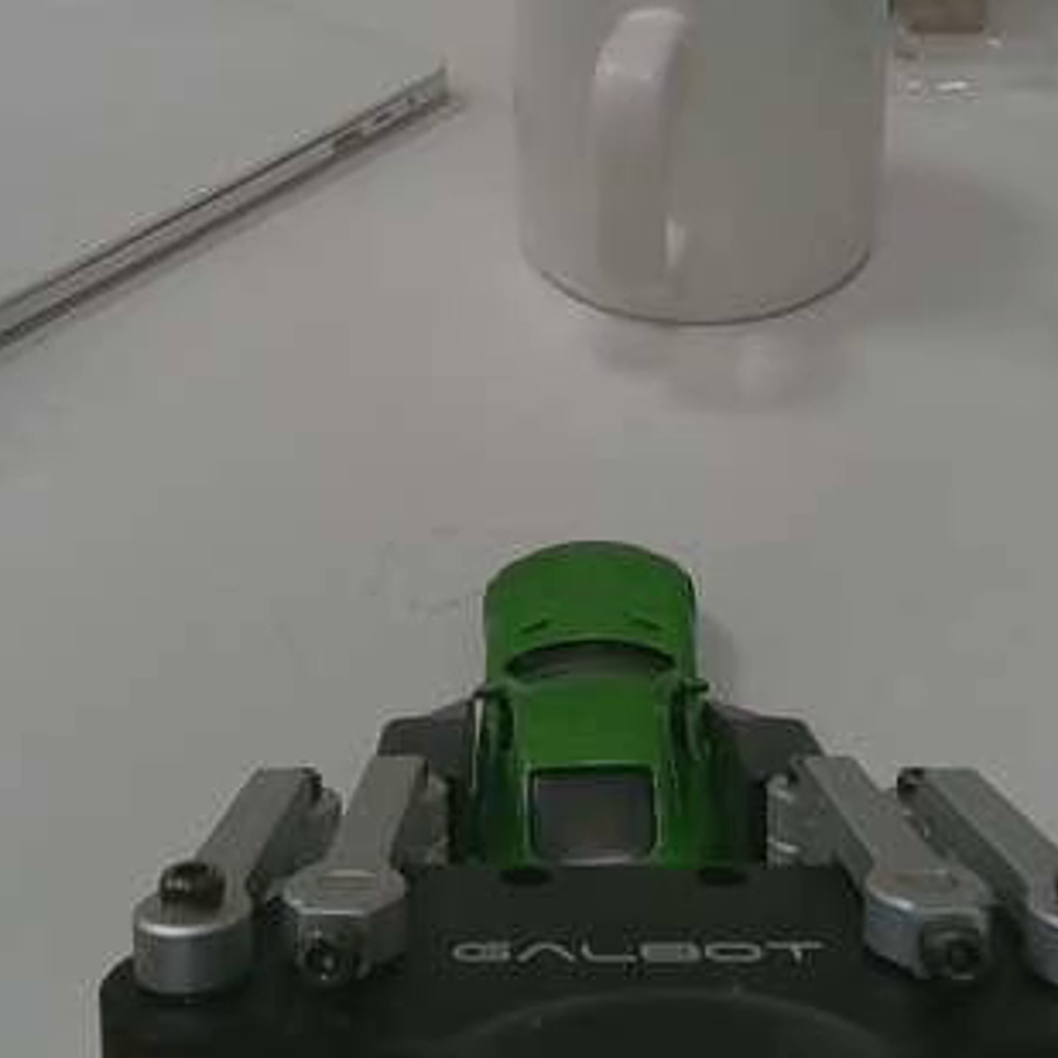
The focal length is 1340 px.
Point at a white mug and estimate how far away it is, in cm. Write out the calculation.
Pixel: (700, 59)
Edges: (515, 68), (885, 68)
Apparent span = 885 − 515 = 370 px
Real span ≈ 8.2 cm
Distance from the camera = focal length × real span ÷ apparent span = 1340 × 8.2 ÷ 370 = 29.7 cm
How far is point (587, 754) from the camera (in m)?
0.183
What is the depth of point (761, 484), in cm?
26.9
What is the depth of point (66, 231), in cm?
34.4
